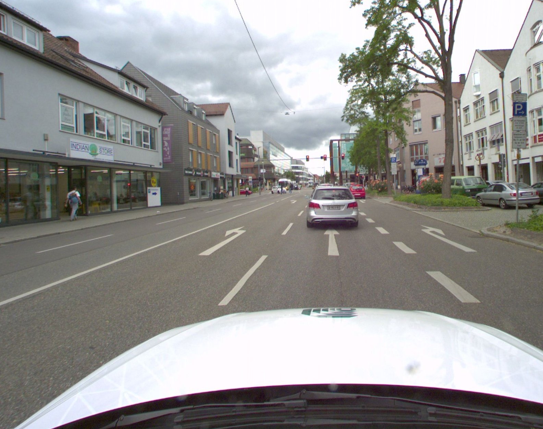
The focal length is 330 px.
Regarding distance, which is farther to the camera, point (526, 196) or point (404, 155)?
point (404, 155)

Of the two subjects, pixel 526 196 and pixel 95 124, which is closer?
pixel 526 196

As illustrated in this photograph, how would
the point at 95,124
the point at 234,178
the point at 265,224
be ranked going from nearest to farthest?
1. the point at 265,224
2. the point at 95,124
3. the point at 234,178

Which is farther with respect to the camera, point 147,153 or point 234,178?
point 234,178

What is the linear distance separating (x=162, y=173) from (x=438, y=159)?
118ft

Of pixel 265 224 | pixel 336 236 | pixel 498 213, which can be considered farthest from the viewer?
pixel 498 213

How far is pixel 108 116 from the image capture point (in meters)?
23.4

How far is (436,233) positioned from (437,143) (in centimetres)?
4110

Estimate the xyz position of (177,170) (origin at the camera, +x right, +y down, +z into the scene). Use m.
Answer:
(-8.76, -4.26, 33.53)

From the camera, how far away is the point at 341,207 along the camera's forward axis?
35.2 ft

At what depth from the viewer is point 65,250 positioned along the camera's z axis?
975cm

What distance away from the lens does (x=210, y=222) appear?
48.0 feet

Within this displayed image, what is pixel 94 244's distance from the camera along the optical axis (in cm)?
1048

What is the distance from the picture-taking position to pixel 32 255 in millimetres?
9418

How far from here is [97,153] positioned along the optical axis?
2031 cm

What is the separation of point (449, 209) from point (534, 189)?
15.0 ft

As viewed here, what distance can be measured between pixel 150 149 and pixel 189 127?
7.88 meters

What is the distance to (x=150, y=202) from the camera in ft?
93.4

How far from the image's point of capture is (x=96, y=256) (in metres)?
8.37

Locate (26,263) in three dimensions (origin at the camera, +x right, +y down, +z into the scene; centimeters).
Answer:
(-505, 97, 809)

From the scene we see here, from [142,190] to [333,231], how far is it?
23.7 meters

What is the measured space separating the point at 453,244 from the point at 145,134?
90.2 feet

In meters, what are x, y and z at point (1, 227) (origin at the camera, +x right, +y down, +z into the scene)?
(-11.26, 0.41, 16.32)
